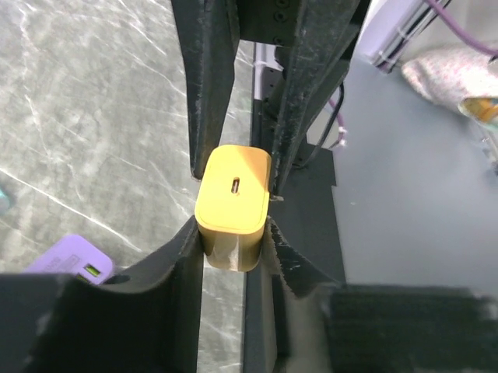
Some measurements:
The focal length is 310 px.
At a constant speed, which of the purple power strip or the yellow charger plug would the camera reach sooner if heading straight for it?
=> the yellow charger plug
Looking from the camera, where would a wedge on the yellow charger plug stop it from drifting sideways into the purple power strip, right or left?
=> left
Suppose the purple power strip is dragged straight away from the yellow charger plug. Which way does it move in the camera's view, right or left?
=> left
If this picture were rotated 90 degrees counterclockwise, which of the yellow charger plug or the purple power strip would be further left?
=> the yellow charger plug
